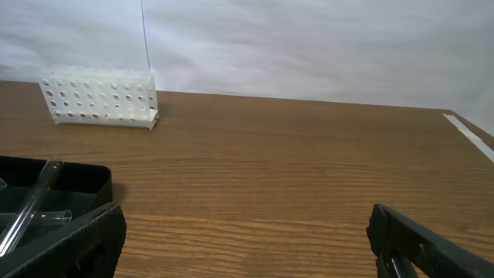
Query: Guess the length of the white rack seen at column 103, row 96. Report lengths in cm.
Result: Roughly 18.6 cm.
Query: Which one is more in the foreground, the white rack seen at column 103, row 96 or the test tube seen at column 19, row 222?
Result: The test tube.
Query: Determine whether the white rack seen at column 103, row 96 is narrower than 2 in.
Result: No.
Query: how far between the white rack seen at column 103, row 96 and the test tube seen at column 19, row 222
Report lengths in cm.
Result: Roughly 23.5 cm.
